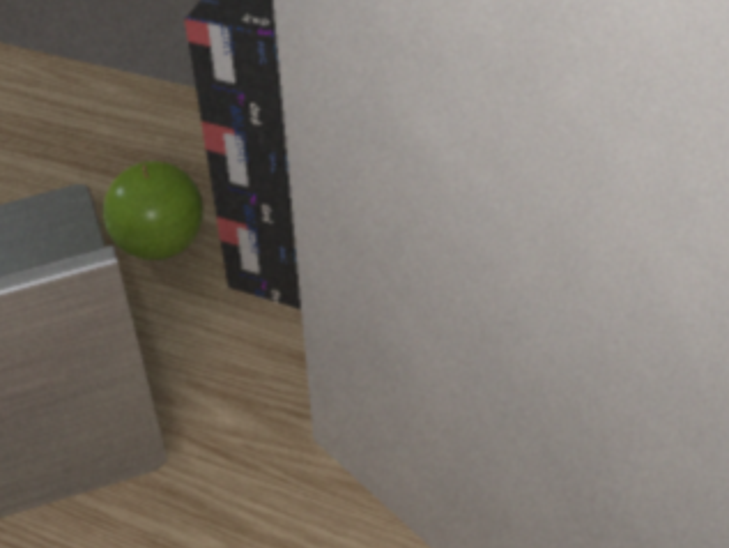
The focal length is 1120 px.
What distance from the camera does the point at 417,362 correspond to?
49.1 cm

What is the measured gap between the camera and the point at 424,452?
1.758 feet

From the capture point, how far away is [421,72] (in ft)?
1.222

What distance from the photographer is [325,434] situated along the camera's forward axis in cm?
61.8

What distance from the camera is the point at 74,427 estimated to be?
540 millimetres

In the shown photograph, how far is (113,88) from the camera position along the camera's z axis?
0.848 metres

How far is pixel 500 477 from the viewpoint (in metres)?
0.493
